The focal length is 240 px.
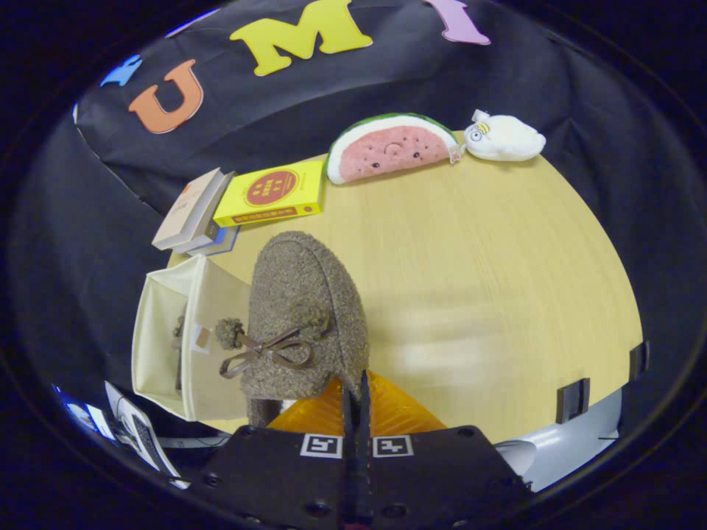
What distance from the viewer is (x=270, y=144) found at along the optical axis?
68.1cm

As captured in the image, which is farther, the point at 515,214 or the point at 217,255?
the point at 217,255

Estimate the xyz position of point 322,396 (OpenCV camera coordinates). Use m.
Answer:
(-0.017, 0.079, 0.106)

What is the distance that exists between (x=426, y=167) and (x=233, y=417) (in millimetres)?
670

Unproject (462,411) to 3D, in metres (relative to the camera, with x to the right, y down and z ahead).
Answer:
(0.139, 0.220, 0.229)

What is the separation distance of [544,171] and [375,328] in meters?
0.569

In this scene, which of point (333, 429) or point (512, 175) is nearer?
point (333, 429)

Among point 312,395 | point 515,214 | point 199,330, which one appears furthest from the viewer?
point 515,214

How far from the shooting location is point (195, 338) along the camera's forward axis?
0.771 ft

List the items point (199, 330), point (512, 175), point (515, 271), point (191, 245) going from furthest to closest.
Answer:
point (191, 245) → point (512, 175) → point (515, 271) → point (199, 330)

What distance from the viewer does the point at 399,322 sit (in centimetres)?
33.1

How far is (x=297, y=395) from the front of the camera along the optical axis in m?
0.104

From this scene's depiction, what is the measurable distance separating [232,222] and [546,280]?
661 mm

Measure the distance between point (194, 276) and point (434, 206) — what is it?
16.89 inches

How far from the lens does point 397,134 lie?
16.18 inches

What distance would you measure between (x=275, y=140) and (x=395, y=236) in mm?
602

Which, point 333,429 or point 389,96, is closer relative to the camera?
point 333,429

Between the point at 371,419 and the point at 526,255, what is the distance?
14.94 inches

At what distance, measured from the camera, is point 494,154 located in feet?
1.319

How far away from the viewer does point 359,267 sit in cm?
40.6

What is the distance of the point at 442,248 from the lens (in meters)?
0.377

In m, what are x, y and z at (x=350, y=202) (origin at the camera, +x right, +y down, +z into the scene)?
(-0.008, -0.156, 0.498)

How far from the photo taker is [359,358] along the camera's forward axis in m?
0.129
